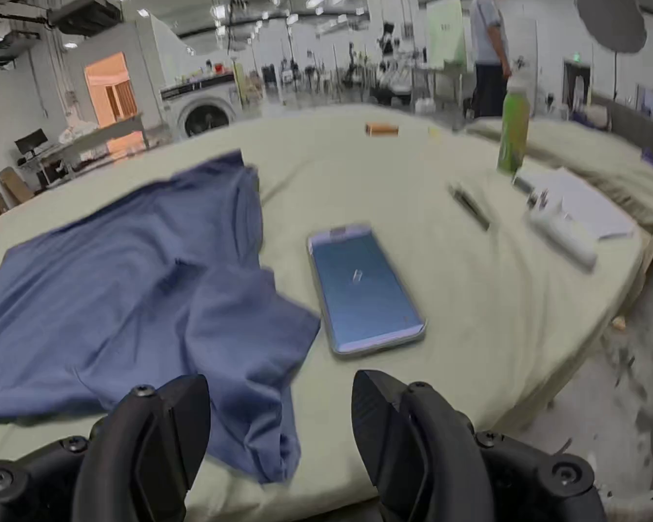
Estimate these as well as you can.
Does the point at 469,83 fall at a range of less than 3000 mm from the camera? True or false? false
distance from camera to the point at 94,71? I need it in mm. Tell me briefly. The distance between the lens and the point at 94,71 is 3858 mm.
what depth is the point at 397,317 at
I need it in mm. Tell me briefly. The point at 397,317 has a depth from the camera of 211 mm.
